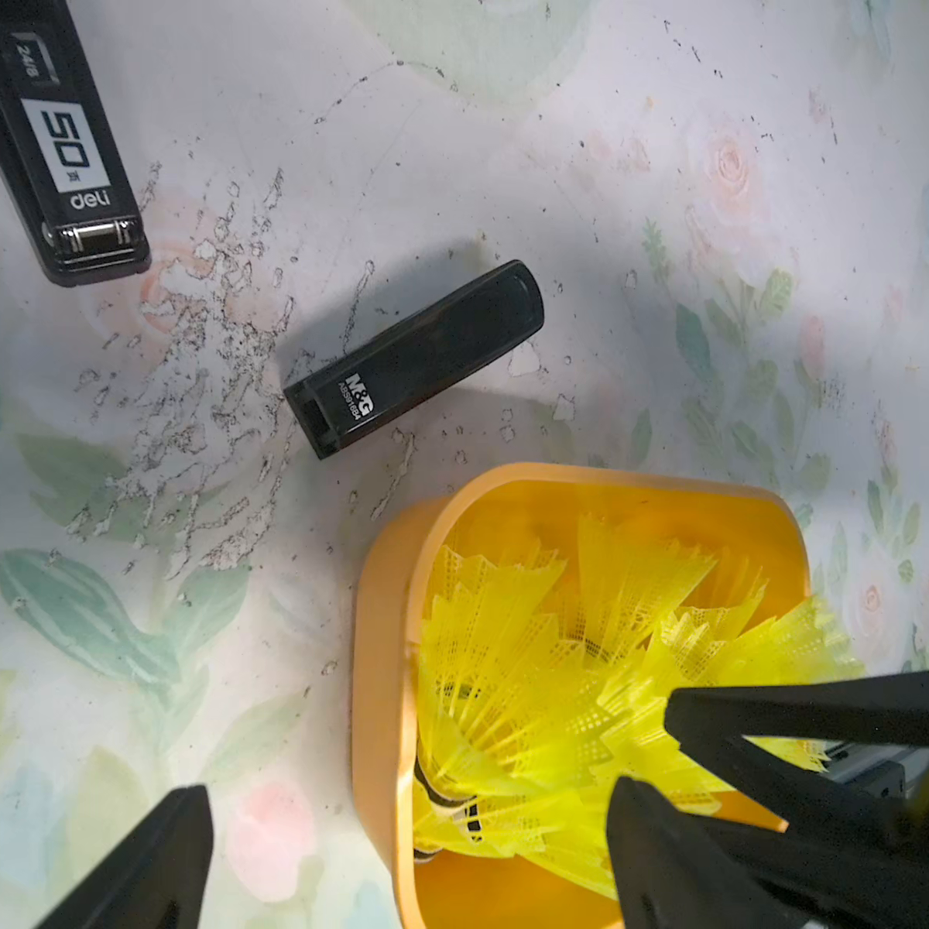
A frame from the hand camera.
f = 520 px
Query: Is the long black stapler at (36, 136) sitting left or right of the fingertips? Reply in plain English.
Result: The long black stapler at (36, 136)? left.
Query: How far forward along the gripper's pointing direction does the shorter black stapler at (414, 358) sit relative to the gripper's fingertips in cm? Reply in plain English.
Result: 12.5 centimeters.
Query: Compute the depth of the long black stapler at (36, 136) in camera coordinates. Use cm. Reply in plain English.
Result: 13.5 centimeters or so.
Query: Give the two-axis move, ignoring depth, that centers the gripper on the shorter black stapler at (414, 358). Use cm. Reply in plain English.
Result: Shift it 0.2 centimeters right and 4.4 centimeters up.
